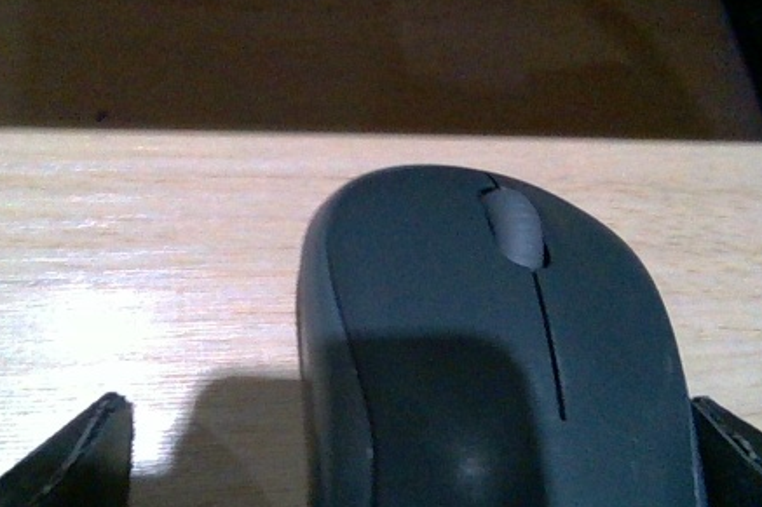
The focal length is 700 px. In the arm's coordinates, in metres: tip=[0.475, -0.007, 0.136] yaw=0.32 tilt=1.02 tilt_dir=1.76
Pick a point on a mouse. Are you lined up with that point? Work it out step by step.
Mouse: at (499, 436)
Going straight down, the gripper lands at: (396, 426)
Error right in the image ≈ 0.007 m
Error up in the image ≈ -0.007 m
Image right, in the arm's axes = (cos(yaw), sin(yaw)) = (cos(0.32), sin(0.32)) = (0.949, 0.315)
Image up, in the arm's axes = (-sin(yaw), cos(yaw)) = (-0.315, 0.949)
Move = error right × image right + error up × image up = 0.007 × (0.949, 0.315) + (-0.007) × (-0.315, 0.949) = (0.009, -0.004) m
Goal = tip + move = (0.475, -0.007) + (0.009, -0.004) = (0.484, -0.011) m
Distance to move = √(0.009² + (-0.004)²) = 0.010 m
Lined up (within 0.02 m)? 0.010 < 0.02, so yes
